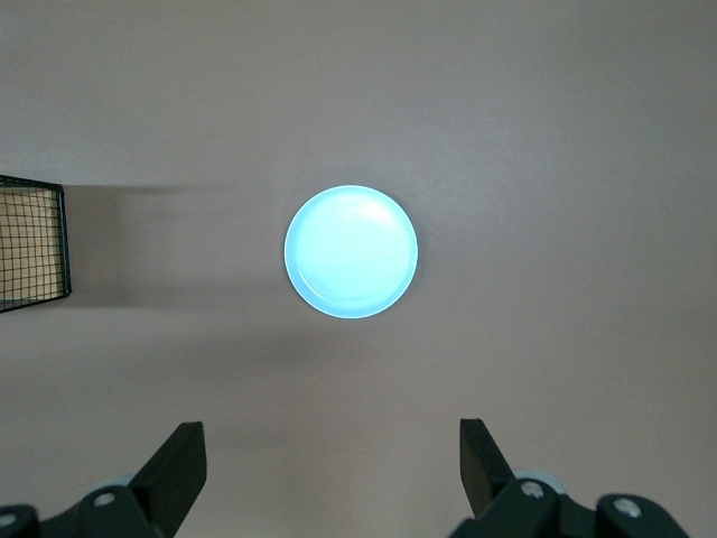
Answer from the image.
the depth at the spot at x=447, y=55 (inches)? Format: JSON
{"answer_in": 23.4}
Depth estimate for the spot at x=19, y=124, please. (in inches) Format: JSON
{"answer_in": 23.6}
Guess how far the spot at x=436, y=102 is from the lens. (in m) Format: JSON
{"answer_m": 0.601}
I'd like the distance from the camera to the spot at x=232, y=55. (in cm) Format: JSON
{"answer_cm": 59.3}
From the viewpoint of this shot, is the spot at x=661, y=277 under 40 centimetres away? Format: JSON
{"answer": false}
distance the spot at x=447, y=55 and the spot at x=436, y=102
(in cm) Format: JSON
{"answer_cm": 6.5}
